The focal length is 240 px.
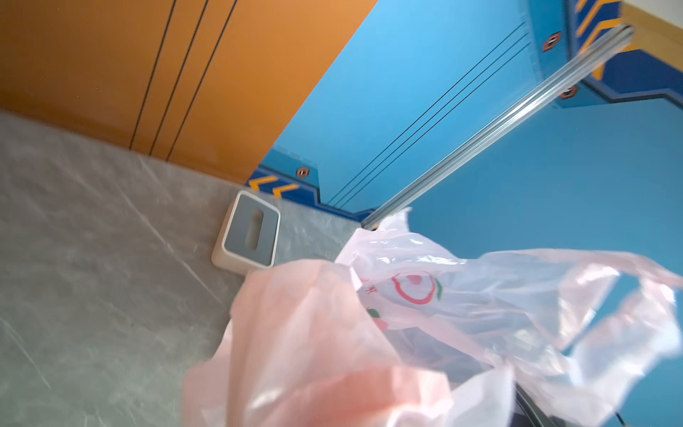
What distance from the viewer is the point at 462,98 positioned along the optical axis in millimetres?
711

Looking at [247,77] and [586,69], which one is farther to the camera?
[586,69]

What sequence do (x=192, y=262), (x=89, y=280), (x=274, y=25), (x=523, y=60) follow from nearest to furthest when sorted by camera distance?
(x=89, y=280)
(x=274, y=25)
(x=192, y=262)
(x=523, y=60)

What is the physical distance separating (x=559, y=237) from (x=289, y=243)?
754 mm

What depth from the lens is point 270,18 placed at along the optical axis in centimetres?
42.7

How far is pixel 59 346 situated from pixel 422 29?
81.3cm

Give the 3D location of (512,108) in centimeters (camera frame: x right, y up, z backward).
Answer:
(58.0, 31.2, -78.0)

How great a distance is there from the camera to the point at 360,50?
0.53 meters

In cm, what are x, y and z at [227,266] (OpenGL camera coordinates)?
(-23.5, -11.4, -52.2)

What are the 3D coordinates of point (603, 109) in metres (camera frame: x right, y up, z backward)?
(0.731, 0.258, -0.648)

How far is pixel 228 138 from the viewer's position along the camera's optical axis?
598mm

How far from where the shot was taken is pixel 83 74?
0.42m

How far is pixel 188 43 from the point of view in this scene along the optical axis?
42.3cm

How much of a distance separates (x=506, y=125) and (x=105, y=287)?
1093mm

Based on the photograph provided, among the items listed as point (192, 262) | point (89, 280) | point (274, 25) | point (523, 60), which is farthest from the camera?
point (523, 60)

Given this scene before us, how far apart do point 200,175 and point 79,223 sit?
10.05 inches

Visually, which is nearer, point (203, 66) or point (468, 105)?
point (203, 66)

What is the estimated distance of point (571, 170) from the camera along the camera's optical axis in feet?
2.19

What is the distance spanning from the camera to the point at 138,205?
480mm

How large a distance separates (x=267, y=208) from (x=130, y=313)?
334 millimetres

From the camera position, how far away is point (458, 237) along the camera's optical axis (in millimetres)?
844

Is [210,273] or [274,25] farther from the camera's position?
[210,273]

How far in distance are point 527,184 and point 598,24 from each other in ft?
1.36
